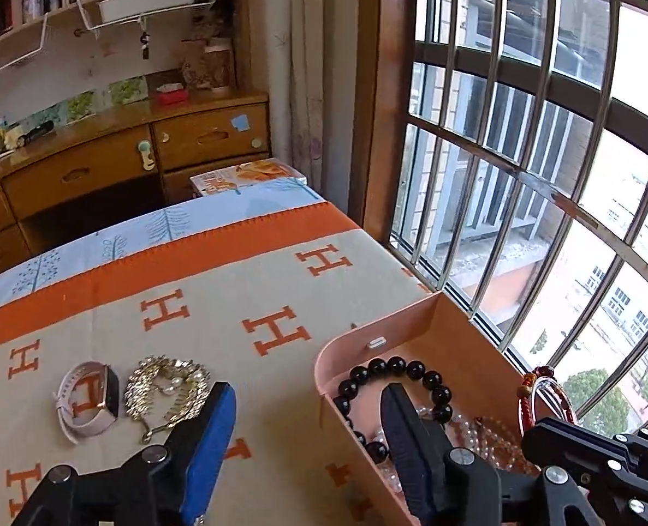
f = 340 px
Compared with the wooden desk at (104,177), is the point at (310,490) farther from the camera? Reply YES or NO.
NO
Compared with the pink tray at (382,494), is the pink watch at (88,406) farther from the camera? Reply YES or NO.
YES
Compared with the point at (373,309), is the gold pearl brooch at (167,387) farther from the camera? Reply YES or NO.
NO
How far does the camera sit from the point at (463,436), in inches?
7.9 inches
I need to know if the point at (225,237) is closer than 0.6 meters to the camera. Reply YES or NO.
YES
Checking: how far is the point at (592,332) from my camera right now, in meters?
0.438 meters
